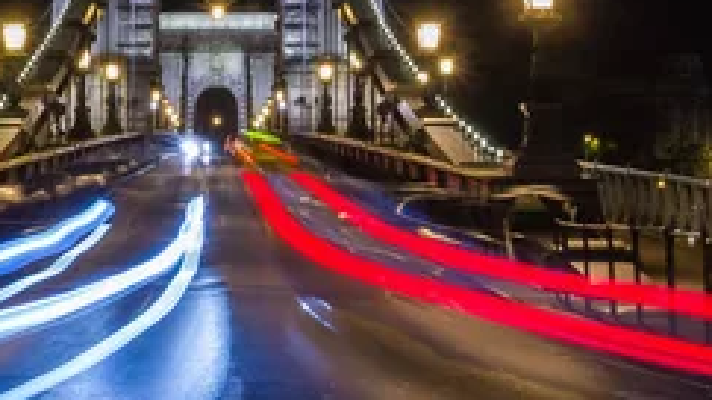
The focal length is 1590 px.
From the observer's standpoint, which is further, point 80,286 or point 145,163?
point 145,163

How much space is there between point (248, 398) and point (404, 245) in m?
14.3

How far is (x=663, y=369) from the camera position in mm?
12878

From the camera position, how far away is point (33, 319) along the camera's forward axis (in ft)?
50.8

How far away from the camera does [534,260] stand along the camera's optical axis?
72.4 feet

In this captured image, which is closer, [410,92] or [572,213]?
[572,213]

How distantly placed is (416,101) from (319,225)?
31.9 m

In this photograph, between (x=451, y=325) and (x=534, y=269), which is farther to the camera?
(x=534, y=269)

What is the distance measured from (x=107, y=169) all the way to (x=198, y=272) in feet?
82.8

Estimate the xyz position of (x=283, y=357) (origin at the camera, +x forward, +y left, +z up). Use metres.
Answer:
(13.23, 0.60, -1.31)

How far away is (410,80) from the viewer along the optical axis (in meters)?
65.2

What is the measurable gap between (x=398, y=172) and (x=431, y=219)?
1762 centimetres

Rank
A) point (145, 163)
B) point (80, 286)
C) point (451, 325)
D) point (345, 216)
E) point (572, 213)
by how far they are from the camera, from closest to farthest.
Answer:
point (451, 325) → point (80, 286) → point (572, 213) → point (345, 216) → point (145, 163)

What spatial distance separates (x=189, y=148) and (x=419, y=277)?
5308cm

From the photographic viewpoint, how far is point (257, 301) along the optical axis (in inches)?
703

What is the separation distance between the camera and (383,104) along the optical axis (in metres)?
63.4

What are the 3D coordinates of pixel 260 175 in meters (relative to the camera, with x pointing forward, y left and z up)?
(44.66, 2.69, 0.70)

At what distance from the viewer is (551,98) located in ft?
76.8

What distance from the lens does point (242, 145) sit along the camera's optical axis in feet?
241

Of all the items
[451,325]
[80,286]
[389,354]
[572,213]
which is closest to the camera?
[389,354]

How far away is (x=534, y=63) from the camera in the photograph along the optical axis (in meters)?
22.9

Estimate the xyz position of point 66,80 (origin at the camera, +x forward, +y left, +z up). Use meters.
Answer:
(64.11, 11.84, 4.87)

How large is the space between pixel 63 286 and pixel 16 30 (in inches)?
780
